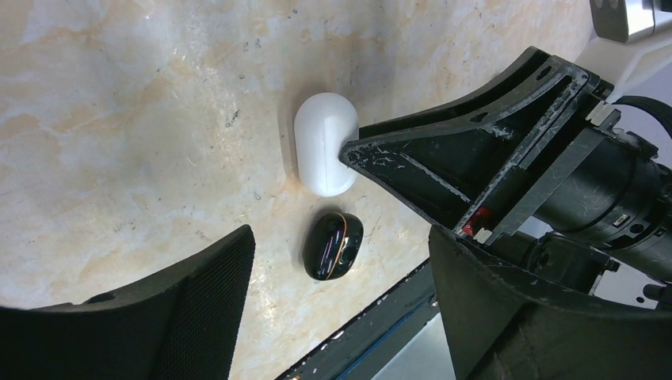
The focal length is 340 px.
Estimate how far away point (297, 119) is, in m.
0.20
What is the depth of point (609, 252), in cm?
18.7
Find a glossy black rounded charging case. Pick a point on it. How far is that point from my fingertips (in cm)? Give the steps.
Where the fingertips would meet: at (341, 234), depth ~ 14.9 cm
Glossy black rounded charging case: at (337, 233), depth ~ 24.6 cm
Ahead = object depth - fingertip depth = 24.6 - 14.9 = 9.7 cm
Right of the fingertips ~ -0.3 cm
Down from the fingertips ~ 1.2 cm
Total distance = sqrt(ahead**2 + right**2 + down**2) = sqrt(9.7**2 + (-0.3)**2 + 1.2**2) = 9.8 cm
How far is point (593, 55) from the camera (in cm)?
16.8
